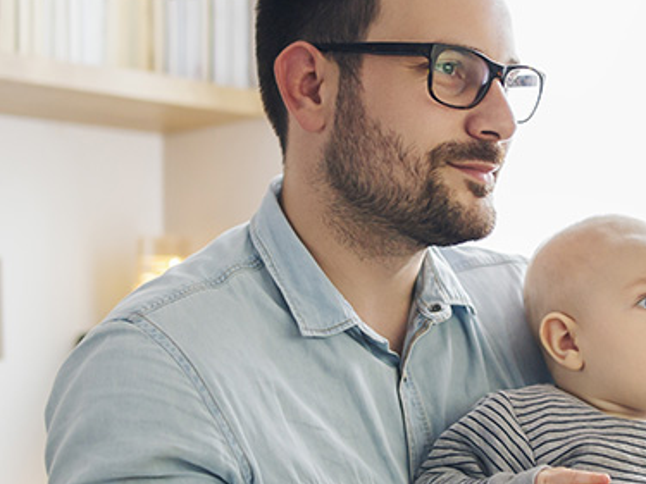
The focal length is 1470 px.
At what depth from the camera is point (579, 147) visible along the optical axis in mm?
2896

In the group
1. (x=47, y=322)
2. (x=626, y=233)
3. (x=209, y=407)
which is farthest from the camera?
(x=47, y=322)

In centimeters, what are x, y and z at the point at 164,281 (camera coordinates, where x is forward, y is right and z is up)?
(139, -15, -4)

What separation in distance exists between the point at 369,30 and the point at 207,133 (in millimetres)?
2202

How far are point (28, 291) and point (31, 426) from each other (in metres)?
0.32

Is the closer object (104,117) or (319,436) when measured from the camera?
(319,436)

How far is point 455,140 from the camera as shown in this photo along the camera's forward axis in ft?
4.91

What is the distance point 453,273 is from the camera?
5.48 feet

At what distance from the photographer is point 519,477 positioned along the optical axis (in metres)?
1.25

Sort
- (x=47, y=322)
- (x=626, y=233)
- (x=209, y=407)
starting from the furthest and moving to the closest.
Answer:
(x=47, y=322), (x=626, y=233), (x=209, y=407)

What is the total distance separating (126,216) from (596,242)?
7.74 ft

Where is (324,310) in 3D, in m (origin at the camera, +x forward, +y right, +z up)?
(1.41, 0.00, -0.07)

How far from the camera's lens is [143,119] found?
3.67 metres

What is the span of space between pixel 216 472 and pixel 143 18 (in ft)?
8.18

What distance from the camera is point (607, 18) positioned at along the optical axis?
288 centimetres

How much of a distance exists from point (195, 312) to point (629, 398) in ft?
1.54

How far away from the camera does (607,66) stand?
9.43ft

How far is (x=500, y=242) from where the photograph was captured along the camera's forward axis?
3003mm

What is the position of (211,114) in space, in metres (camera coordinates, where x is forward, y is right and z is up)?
(3.57, -0.26, 0.31)

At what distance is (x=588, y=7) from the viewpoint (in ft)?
9.55

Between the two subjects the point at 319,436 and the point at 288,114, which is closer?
the point at 319,436

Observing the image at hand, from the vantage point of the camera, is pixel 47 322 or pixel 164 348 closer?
pixel 164 348

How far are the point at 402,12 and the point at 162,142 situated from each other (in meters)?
2.39
